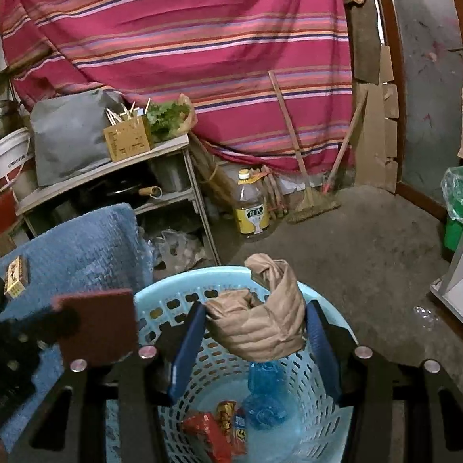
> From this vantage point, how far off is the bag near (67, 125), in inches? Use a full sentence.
Along the camera's viewing axis, the bag near (67, 125) is 24.1 in out.
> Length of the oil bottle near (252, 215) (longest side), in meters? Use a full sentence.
The physical length of the oil bottle near (252, 215) comes to roughly 0.308 m.
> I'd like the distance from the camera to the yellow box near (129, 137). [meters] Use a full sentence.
The camera sees the yellow box near (129, 137) at a depth of 0.683 m.
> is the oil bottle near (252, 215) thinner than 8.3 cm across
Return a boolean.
False
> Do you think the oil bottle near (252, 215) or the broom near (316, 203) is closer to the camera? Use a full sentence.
The nearer to the camera, of the oil bottle near (252, 215) and the broom near (316, 203), is the oil bottle.
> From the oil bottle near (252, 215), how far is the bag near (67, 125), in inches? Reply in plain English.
Straight-line distance, the oil bottle near (252, 215) to the bag near (67, 125): 34.3 in.
